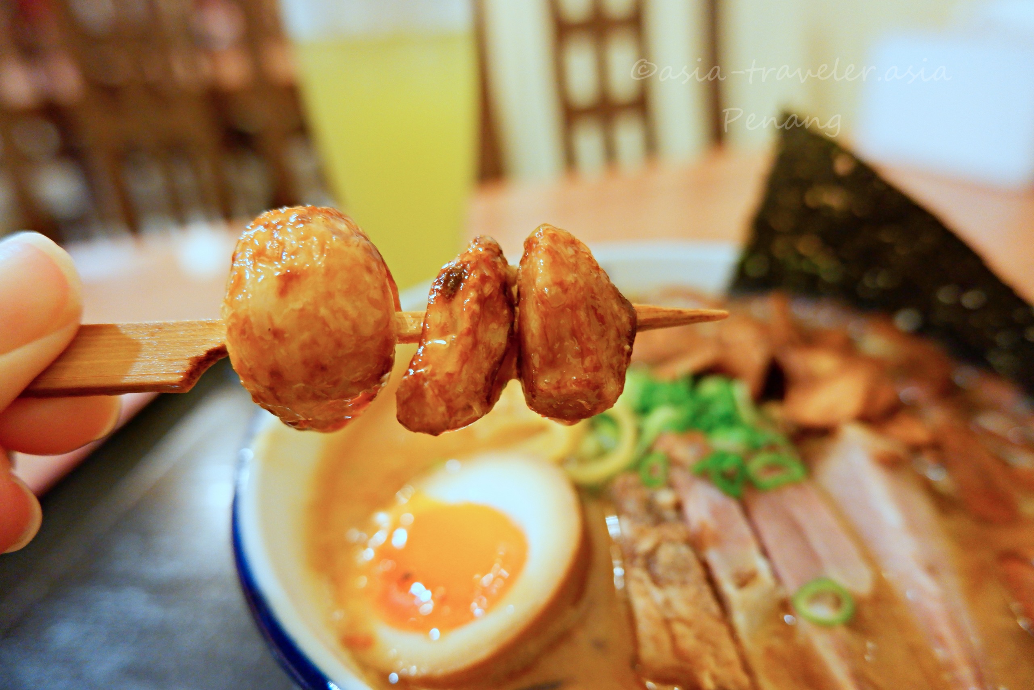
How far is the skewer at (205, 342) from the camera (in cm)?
9.1
